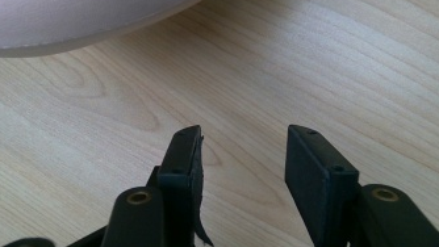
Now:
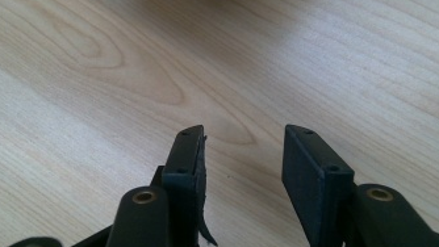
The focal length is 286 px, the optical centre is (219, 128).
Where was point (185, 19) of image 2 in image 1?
[159, 52]
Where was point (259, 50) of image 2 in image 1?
[224, 81]
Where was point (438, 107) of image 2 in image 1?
[379, 132]
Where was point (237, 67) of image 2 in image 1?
[205, 97]
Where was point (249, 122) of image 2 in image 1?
[215, 146]
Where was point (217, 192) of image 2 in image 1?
hidden
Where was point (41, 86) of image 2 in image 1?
[30, 113]
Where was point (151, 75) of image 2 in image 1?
[129, 104]
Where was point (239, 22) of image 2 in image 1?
[207, 56]
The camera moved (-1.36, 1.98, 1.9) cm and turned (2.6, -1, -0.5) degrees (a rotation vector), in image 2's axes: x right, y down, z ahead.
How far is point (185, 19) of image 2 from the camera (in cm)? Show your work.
Match in image 1: (159, 52)
Lens distortion: small
Corrected for the turn = (159, 52) rotated by (-2.6, 1, 0.5) degrees = (165, 65)
Parallax in y = 65 - 19 = 46 px
Pixels from centre = 65 - 128 = -63 px
Depth = (focal length * move down - pixels from centre * move ahead) / parallax = (286 * 1.98 - (-63) * 1.9) / 46 = (566.28 - (-119.7)) / 46 = 685.98 / 46 = 14.9 cm
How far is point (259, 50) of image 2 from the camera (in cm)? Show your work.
Match in image 1: (224, 81)
Lens distortion: small
Corrected for the turn = (224, 81) rotated by (-2.6, 1, 0.5) degrees = (229, 94)
Parallax in y = 94 - 50 = 44 px
Pixels from centre = 94 - 128 = -34 px
Depth = (focal length * move down - pixels from centre * move ahead) / parallax = (286 * 1.98 - (-34) * 1.9) / 44 = (566.28 - (-64.6)) / 44 = 630.88 / 44 = 14.3 cm
